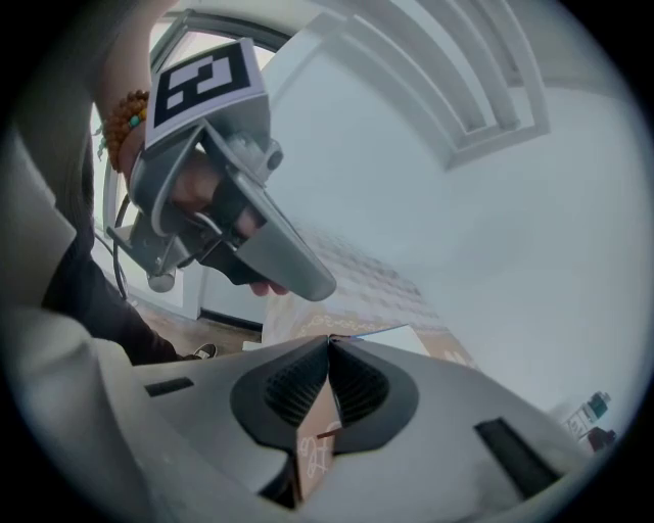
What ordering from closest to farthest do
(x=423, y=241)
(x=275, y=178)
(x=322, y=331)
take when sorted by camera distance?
(x=322, y=331)
(x=275, y=178)
(x=423, y=241)

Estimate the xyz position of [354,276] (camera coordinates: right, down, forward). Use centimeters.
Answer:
(7.6, 4.8, 43.6)

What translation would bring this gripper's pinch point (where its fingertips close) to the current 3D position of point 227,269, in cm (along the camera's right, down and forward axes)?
(-8.5, -4.4, 2.0)

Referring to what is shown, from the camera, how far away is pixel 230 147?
0.063 metres

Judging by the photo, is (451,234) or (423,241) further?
(423,241)

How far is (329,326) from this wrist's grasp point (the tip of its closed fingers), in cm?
11.6

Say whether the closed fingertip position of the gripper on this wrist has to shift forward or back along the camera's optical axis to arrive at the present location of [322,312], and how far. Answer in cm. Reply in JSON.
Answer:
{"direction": "forward", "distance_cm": 12.5}

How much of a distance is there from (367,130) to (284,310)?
0.786 meters

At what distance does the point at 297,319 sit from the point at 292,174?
0.586 metres

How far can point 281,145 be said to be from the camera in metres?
0.527

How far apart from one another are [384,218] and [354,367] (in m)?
0.835

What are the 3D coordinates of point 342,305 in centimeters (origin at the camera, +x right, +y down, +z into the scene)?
(2.8, 8.6, 27.8)

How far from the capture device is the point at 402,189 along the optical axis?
0.739 metres

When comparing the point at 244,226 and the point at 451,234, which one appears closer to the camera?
the point at 244,226

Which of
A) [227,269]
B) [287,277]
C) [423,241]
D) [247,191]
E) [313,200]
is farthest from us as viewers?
[423,241]

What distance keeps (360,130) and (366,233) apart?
50.8 cm

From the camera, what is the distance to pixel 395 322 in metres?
0.329

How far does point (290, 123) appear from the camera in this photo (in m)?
0.490

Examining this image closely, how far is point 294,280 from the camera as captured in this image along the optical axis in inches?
3.90

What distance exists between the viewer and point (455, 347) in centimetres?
37.4

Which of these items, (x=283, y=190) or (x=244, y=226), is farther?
(x=283, y=190)

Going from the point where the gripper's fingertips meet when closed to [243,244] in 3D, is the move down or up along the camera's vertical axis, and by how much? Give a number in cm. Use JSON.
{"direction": "up", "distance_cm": 6.1}

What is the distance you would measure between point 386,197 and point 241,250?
2.689ft

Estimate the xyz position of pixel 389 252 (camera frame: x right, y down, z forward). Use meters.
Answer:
(0.386, -0.042, 0.912)

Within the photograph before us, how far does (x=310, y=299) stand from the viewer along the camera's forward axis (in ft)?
0.373

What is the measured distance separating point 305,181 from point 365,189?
292 mm

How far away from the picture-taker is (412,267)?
30.29 inches
